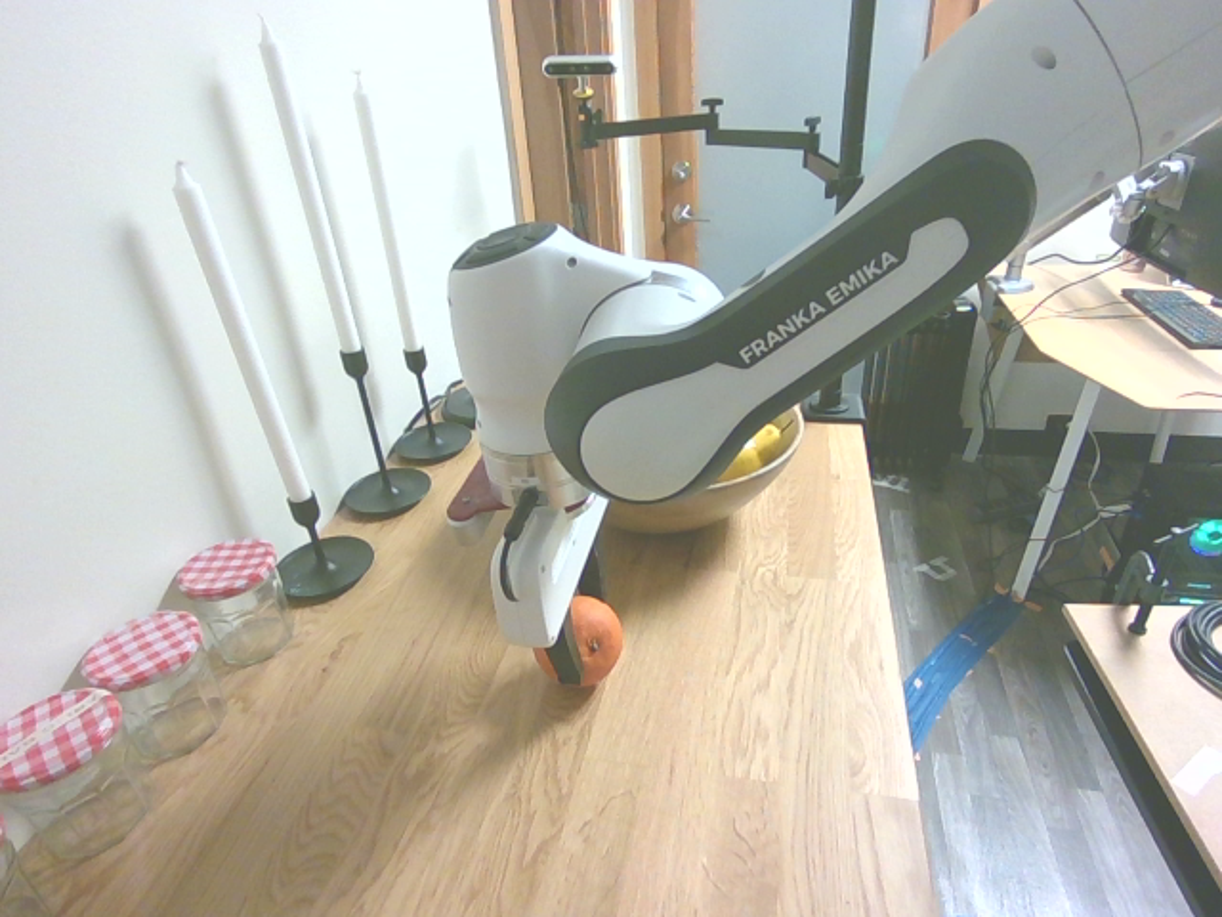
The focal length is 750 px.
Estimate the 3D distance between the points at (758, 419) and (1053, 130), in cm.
17.9
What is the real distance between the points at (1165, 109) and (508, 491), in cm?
40.3
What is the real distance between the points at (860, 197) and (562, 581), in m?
0.310
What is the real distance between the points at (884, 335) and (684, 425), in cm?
10.2
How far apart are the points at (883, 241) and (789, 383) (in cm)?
7.5
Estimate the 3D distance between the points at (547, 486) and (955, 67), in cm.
32.2
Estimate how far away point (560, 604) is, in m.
0.521
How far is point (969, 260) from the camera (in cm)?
33.6
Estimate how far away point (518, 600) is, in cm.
48.7
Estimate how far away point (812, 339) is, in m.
0.352
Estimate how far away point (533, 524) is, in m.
0.503
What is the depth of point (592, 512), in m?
0.594
